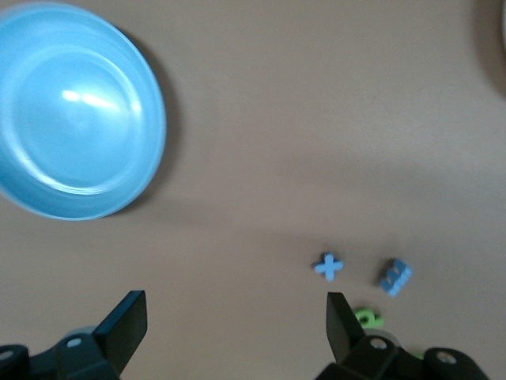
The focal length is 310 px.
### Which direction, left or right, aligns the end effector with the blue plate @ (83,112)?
Left.

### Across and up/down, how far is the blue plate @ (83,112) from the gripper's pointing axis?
Left 16.3 cm and up 13.0 cm.

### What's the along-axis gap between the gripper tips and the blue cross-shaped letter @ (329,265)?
16.4 cm.

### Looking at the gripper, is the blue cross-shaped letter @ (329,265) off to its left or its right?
Right.

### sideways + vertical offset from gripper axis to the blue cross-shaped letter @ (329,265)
Right 9.0 cm and down 3.0 cm.

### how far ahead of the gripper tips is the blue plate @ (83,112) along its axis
15.3 cm.

